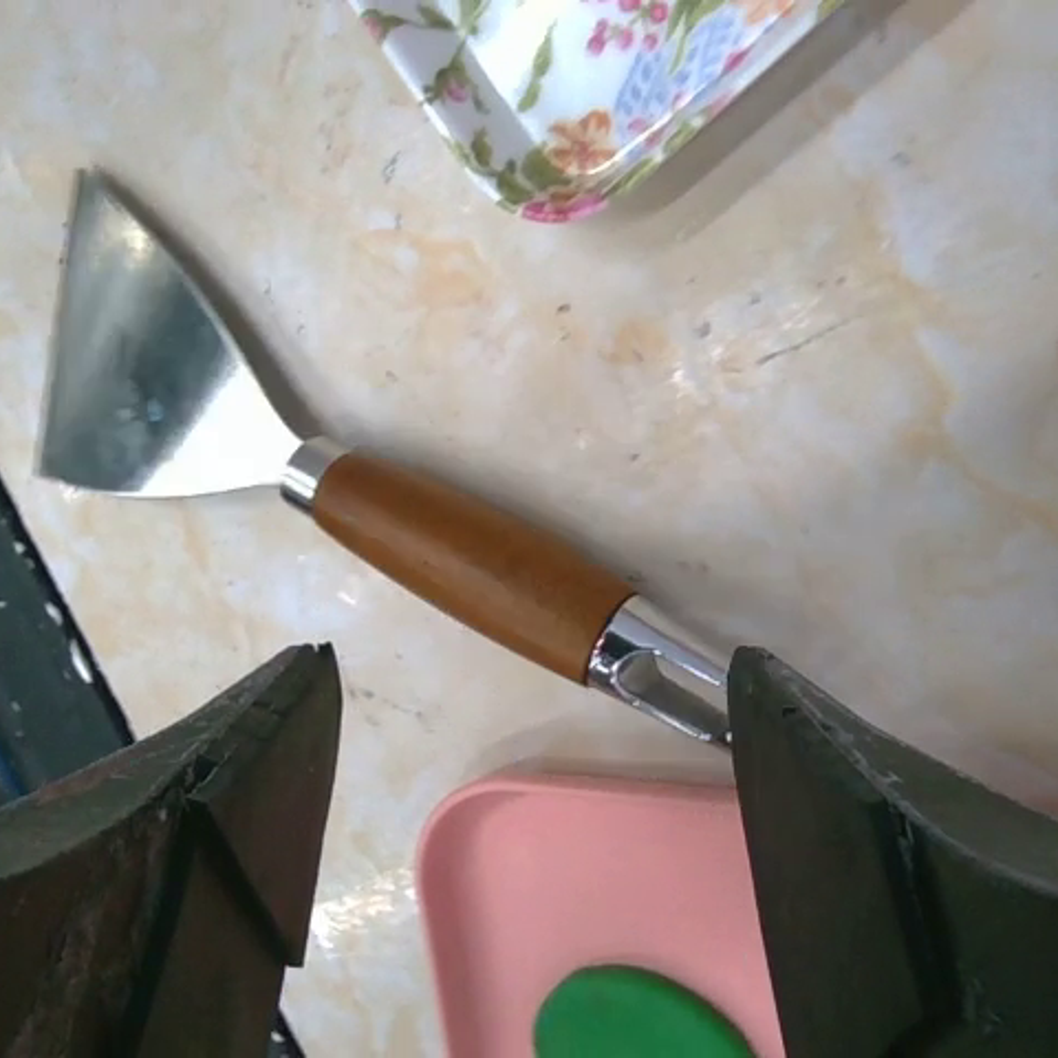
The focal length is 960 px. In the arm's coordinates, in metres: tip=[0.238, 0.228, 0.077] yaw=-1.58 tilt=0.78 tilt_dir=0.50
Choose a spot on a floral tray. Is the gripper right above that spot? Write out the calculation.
Floral tray: at (569, 87)
Going straight down, the gripper lands at: (640, 590)
Offset right in the picture ≈ -0.022 m
Offset up in the picture ≈ 0.100 m
Picture right, in the arm's axes = (cos(yaw), sin(yaw)) = (cos(-1.58), sin(-1.58)) = (-0.009, -1.000)
Picture up, in the arm's axes = (-sin(yaw), cos(yaw)) = (1.000, -0.009)
Move = offset right × picture right + offset up × picture up = -0.022 × (-0.009, -1.000) + 0.100 × (1.000, -0.009) = (0.100, 0.021) m
Target = tip + move = (0.238, 0.228) + (0.100, 0.021) = (0.338, 0.249) m
Length of the move = √(0.100² + 0.021²) = 0.102 m
Lined up (within 0.02 m)? 0.102 ≥ 0.02, so no
